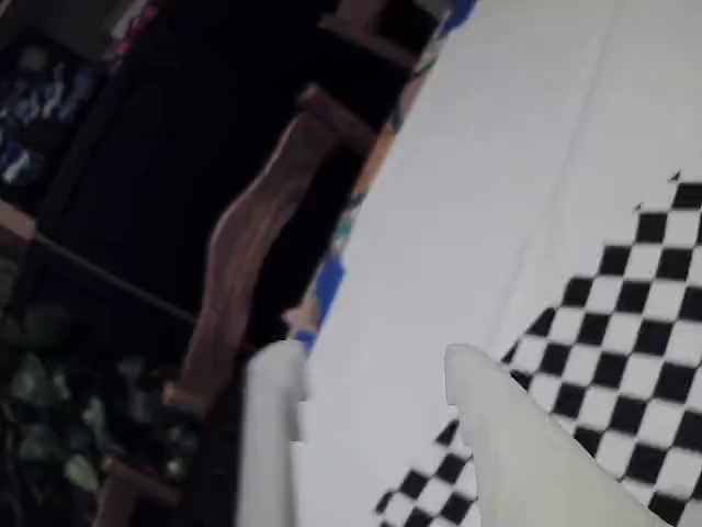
[request] Pixel <496, 206> is how far from the camera, in centimetres? Answer in JSON.
[reply] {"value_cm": 40.8}
[request] How far is pixel <446, 46> from me, looking through this camera, in centimetres? Answer in JSON.
[reply] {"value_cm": 60.6}
[request] How far into the scene is pixel <12, 290>, counting from the camera, in centimetres? Answer in JSON.
[reply] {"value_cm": 84.8}
